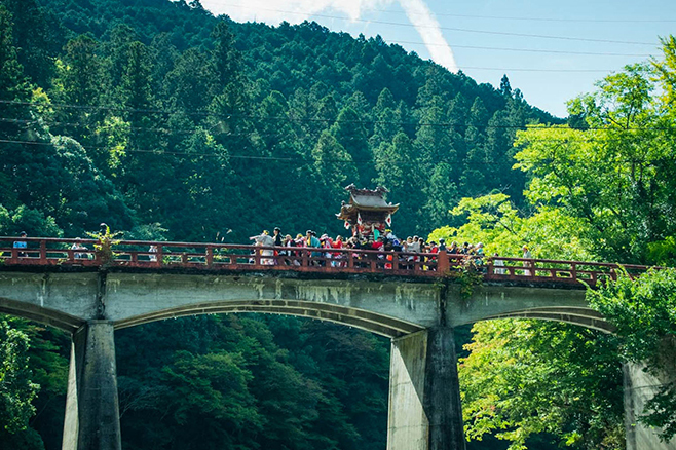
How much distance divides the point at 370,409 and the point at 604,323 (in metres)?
32.6

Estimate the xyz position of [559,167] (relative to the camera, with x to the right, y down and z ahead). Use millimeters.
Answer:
(9337, -2406, 38314)

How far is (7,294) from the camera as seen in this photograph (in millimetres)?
26369

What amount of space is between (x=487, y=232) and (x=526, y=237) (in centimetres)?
230

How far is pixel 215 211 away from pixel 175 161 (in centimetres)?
532

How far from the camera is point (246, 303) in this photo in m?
29.2

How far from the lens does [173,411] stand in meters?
52.2

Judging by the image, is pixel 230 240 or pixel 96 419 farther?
pixel 230 240

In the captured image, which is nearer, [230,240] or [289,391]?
[289,391]

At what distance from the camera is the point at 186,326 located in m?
54.6

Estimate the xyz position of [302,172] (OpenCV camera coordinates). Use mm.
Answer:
(-3002, -4490, 77808)

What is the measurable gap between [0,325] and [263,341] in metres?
21.9

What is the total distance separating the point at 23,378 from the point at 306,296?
18351 millimetres

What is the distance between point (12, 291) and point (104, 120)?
5033 cm

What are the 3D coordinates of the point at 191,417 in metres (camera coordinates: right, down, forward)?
(-8.40, 11.06, 52.65)

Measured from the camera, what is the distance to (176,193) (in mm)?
69132

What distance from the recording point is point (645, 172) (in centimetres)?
3783

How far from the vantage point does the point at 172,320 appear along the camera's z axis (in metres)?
53.6

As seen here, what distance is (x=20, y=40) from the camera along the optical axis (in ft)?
254

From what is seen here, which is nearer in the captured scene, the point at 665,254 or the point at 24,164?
the point at 665,254

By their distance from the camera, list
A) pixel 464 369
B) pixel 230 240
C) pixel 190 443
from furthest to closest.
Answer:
pixel 230 240
pixel 190 443
pixel 464 369

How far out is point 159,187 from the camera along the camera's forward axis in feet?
227

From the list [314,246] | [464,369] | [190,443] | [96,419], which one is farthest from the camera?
[190,443]
